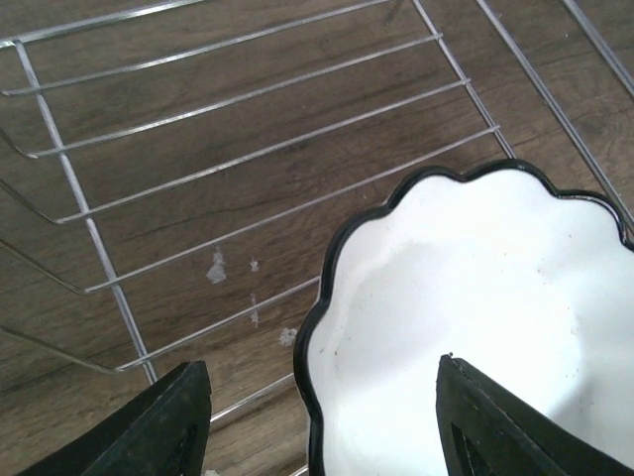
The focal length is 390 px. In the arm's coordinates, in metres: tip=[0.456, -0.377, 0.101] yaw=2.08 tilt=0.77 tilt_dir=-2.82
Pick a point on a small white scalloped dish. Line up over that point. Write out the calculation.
Small white scalloped dish: pixel (480, 297)
Going straight down, the gripper lands at: (317, 382)
Error right in the picture ≈ 0.074 m
Error up in the picture ≈ 0.031 m
Picture right, in the arm's axes = (cos(yaw), sin(yaw)) = (cos(2.08), sin(2.08)) = (-0.487, 0.873)
Picture up, in the arm's axes = (-sin(yaw), cos(yaw)) = (-0.873, -0.487)
Move = error right × picture right + error up × picture up = 0.074 × (-0.487, 0.873) + 0.031 × (-0.873, -0.487) = (-0.063, 0.050) m
Goal = tip + move = (0.456, -0.377) + (-0.063, 0.050) = (0.393, -0.327) m
Length of the move = √((-0.063)² + 0.050²) = 0.080 m
Lined up before moving (within 0.02 m)? 0.080 ≥ 0.02, so no
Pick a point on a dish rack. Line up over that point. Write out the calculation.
Dish rack: pixel (18, 44)
Going straight down, the gripper lands at: (317, 382)
Error right in the picture ≈ -0.141 m
Error up in the picture ≈ 0.160 m
Picture right, in the arm's axes = (cos(yaw), sin(yaw)) = (cos(2.08), sin(2.08)) = (-0.487, 0.873)
Picture up, in the arm's axes = (-sin(yaw), cos(yaw)) = (-0.873, -0.487)
Move = error right × picture right + error up × picture up = -0.141 × (-0.487, 0.873) + 0.160 × (-0.873, -0.487) = (-0.071, -0.201) m
Goal = tip + move = (0.456, -0.377) + (-0.071, -0.201) = (0.385, -0.578) m
Length of the move = √((-0.071)² + (-0.201)²) = 0.213 m
Lined up before moving (within 0.02 m)? 0.213 ≥ 0.02, so no
